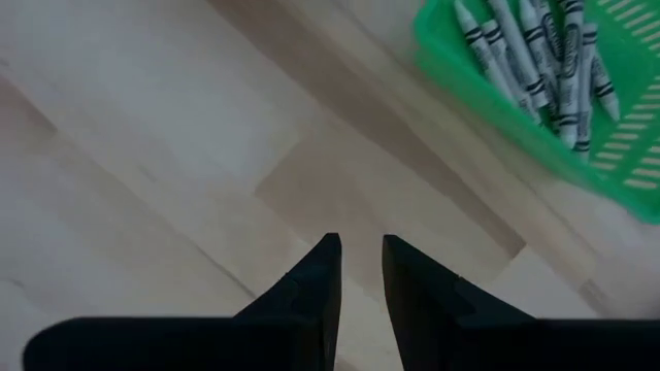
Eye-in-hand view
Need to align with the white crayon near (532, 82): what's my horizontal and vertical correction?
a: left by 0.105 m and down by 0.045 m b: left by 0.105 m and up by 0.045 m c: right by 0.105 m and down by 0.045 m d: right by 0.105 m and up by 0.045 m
d

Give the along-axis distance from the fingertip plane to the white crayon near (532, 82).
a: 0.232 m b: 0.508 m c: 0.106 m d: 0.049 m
c

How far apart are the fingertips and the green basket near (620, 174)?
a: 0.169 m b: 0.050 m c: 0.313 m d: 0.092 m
a

